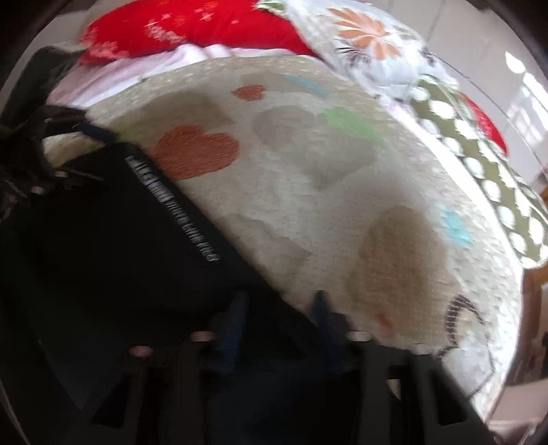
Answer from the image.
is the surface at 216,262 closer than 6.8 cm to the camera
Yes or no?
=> No.
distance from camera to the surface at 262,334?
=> Approximately 0.110 m.
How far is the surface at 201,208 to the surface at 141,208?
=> Just about 0.049 m.
